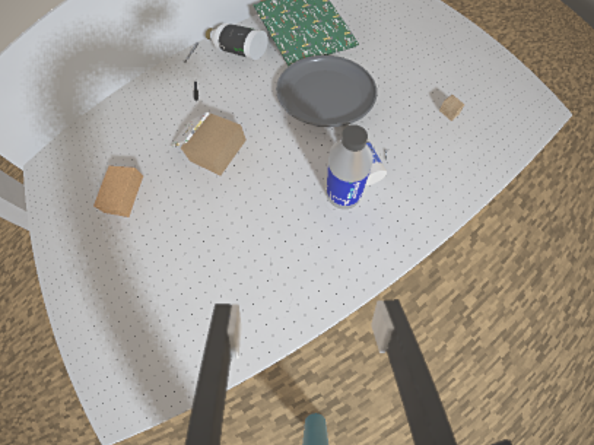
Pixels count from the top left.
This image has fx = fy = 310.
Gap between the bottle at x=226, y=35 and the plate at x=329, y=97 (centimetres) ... 9 centimeters
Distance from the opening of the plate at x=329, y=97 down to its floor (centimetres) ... 2 centimeters
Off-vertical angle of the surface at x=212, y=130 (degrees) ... 90°
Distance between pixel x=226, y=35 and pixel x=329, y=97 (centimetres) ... 26 centimeters
